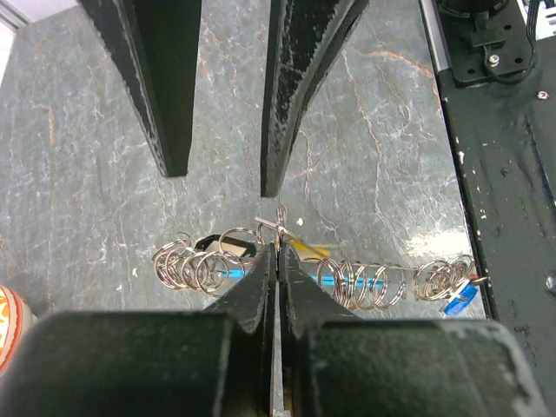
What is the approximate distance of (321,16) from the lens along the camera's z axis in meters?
0.069

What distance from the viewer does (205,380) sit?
0.099 feet

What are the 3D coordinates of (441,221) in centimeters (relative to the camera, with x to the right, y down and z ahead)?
(14.1, 1.0, 30.1)

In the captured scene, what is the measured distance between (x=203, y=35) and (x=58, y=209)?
1.031 feet

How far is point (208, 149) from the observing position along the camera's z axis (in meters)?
0.410

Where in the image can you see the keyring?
(432, 282)

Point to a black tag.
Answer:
[207,241]

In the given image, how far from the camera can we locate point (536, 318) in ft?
0.843

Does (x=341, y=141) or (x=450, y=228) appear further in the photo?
(x=341, y=141)

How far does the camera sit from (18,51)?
24.66 inches

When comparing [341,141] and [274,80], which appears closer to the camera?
[274,80]

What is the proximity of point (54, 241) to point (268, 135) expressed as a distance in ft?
1.530

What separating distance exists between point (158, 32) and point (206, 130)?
0.343 metres

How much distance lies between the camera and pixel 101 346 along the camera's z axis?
0.104 feet

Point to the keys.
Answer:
(187,266)

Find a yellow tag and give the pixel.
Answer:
(310, 249)

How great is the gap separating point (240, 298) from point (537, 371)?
0.890 feet

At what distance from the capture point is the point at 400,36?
1.225ft

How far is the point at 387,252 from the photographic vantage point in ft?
1.010

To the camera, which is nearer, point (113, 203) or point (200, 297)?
point (200, 297)

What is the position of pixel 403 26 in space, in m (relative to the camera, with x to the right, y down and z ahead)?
(0.134, -0.203, 0.375)

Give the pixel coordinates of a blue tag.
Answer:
[458,301]
